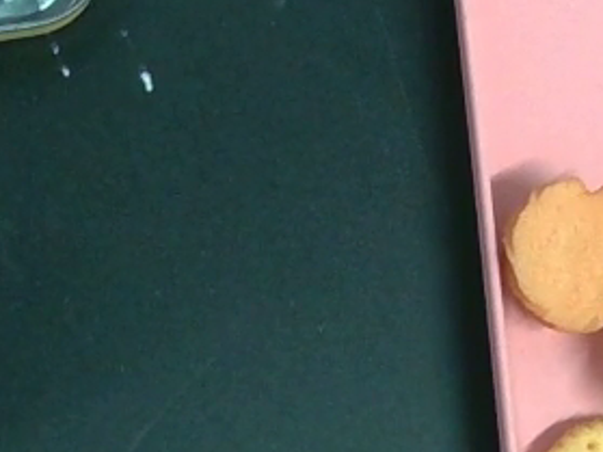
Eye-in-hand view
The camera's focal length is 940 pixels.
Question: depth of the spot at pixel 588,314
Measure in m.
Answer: Close to 0.242 m.

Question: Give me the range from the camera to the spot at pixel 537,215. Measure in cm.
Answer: Roughly 24.5 cm.

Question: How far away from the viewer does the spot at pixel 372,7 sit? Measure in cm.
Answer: It's about 27.2 cm away.

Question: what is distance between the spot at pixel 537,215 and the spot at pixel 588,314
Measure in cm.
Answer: Around 3.0 cm, point to point.

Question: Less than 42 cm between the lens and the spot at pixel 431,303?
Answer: Yes

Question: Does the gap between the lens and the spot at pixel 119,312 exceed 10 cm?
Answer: Yes

